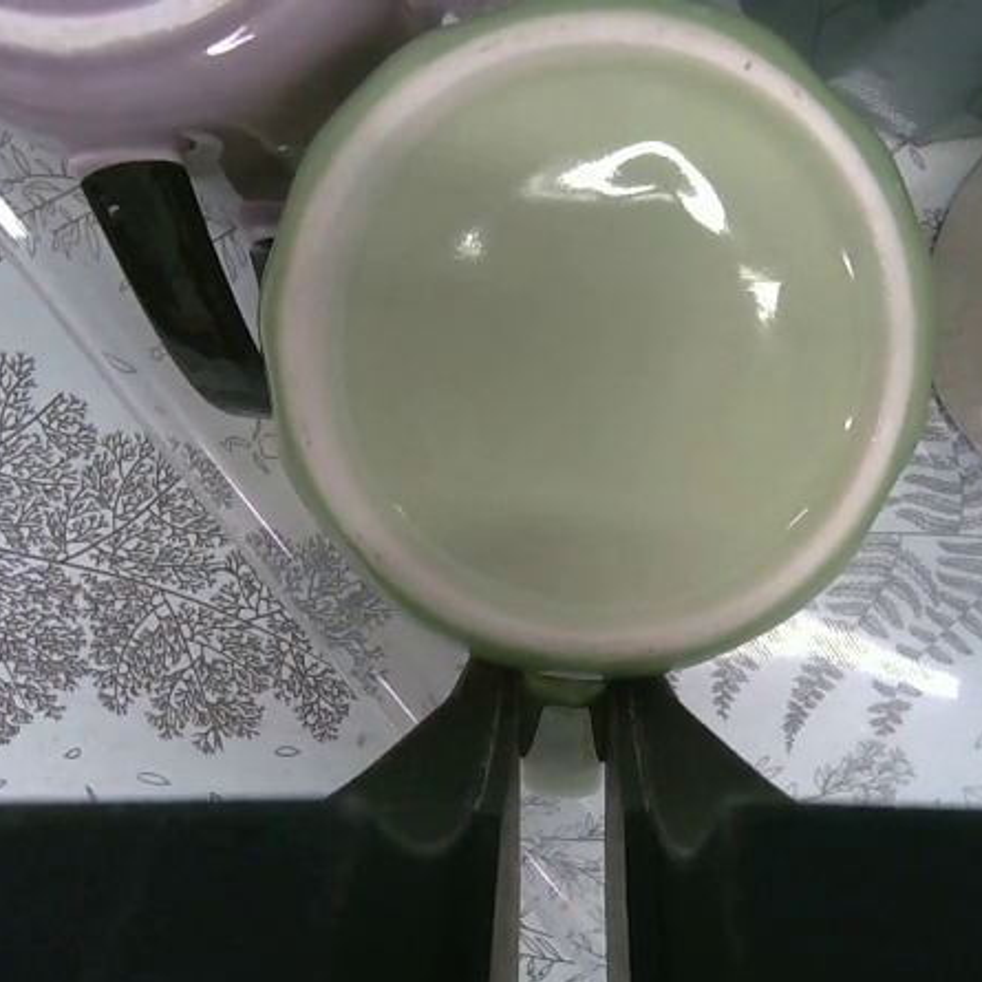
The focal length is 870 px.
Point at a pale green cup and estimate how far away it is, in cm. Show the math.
Position in the image: (601, 358)
Edges: (263, 338), (927, 338)
Size in the image = 927 − 263 = 664 px
Real size ≈ 7.5 cm
Distance from the camera = focal length × real size ÷ size in the image = 870 × 7.5 ÷ 664 = 9.8 cm
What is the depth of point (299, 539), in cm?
19.2
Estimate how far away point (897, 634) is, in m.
0.201
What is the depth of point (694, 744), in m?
0.094
